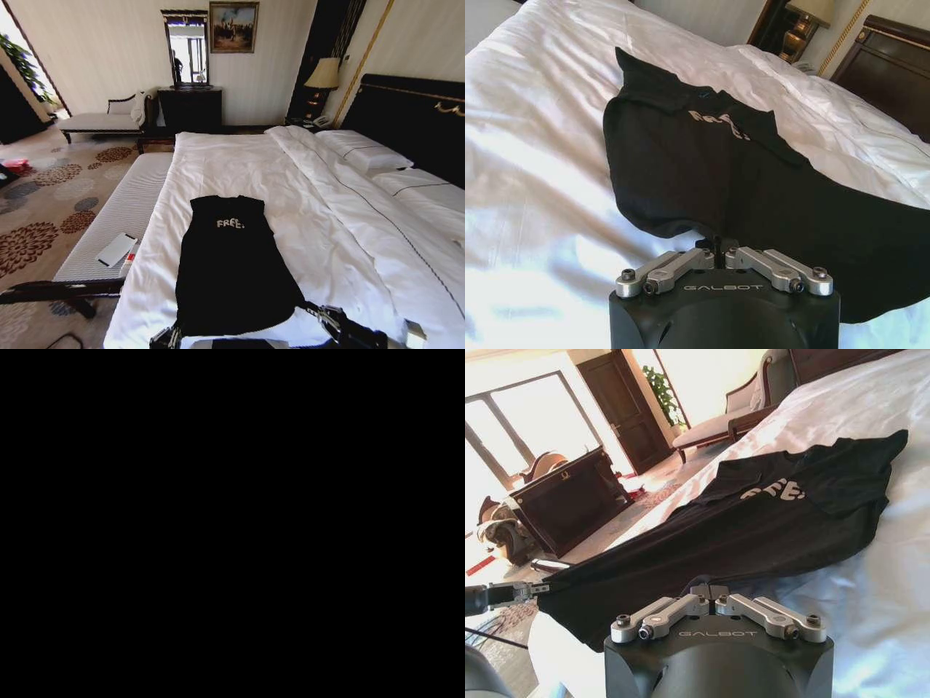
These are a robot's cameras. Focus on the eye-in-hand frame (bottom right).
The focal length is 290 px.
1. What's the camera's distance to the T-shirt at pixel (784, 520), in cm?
48.3 centimeters from the camera.
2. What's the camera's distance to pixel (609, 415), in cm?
481.8 centimeters from the camera.
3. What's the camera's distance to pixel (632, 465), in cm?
512.7 centimeters from the camera.
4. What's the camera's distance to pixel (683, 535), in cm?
50.6 centimeters from the camera.
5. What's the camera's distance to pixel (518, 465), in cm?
438.1 centimeters from the camera.
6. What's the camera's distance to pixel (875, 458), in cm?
53.6 centimeters from the camera.
